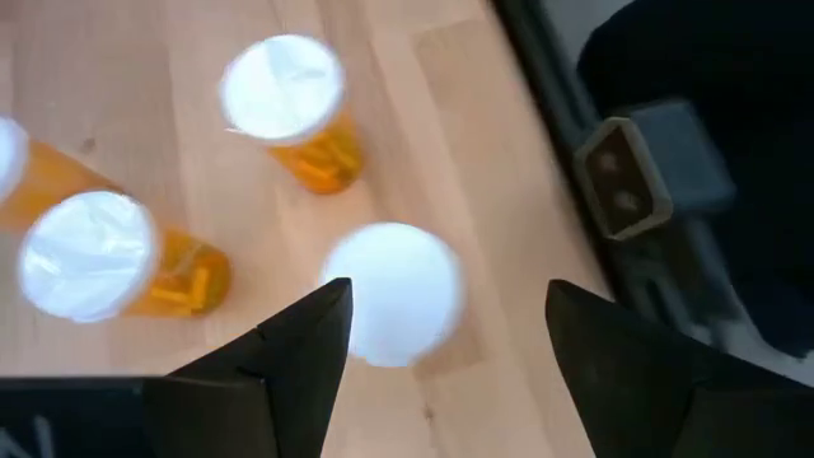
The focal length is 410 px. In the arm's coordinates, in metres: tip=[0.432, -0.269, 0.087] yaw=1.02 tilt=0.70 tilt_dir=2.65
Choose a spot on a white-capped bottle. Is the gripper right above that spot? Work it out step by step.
White-capped bottle: pixel (387, 309)
Going straight down, the gripper lands at: (446, 316)
Offset right in the picture ≈ -0.018 m
Offset up in the picture ≈ 0.003 m
Picture right, in the arm's axes = (cos(yaw), sin(yaw)) = (cos(1.02), sin(1.02)) = (0.523, 0.852)
Picture up, in the arm's axes = (-sin(yaw), cos(yaw)) = (-0.852, 0.523)
Move = offset right × picture right + offset up × picture up = -0.018 × (0.523, 0.852) + 0.003 × (-0.852, 0.523) = (-0.012, -0.014) m
New position = tip + move = (0.432, -0.269) + (-0.012, -0.014) = (0.420, -0.283) m
Distance to move = √((-0.012)² + (-0.014)²) = 0.018 m
Lined up (within 0.02 m)? 0.018 < 0.02, so yes
